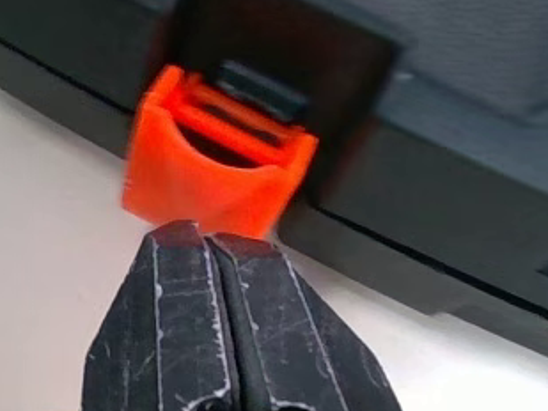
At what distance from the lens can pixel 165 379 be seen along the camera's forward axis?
0.06 meters

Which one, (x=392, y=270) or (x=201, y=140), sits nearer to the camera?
(x=201, y=140)

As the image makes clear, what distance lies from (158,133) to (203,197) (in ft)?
0.04

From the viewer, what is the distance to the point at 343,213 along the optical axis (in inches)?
5.04

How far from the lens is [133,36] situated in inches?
4.59

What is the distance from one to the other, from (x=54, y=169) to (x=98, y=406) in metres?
0.10

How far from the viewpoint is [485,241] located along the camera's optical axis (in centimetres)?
12.3

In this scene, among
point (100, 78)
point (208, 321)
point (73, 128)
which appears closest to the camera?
point (208, 321)

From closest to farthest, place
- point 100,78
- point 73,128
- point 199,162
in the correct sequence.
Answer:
1. point 199,162
2. point 100,78
3. point 73,128

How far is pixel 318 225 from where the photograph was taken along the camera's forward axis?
0.14 m

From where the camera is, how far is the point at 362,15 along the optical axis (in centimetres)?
10.9

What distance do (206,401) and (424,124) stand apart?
63mm

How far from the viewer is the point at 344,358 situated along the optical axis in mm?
69

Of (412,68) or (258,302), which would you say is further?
(412,68)

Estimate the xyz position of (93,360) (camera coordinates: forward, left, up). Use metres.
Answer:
(0.067, 0.018, -0.015)

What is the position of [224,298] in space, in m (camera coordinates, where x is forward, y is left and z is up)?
(0.075, 0.005, -0.010)

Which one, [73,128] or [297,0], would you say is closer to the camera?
[297,0]

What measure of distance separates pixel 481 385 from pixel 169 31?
103mm

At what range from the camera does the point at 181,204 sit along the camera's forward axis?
0.365 ft

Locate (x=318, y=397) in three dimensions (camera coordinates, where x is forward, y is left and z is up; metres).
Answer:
(0.063, -0.004, -0.017)

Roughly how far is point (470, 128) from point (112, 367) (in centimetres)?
6.9

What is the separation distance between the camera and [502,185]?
0.11m

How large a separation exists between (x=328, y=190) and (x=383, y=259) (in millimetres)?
21
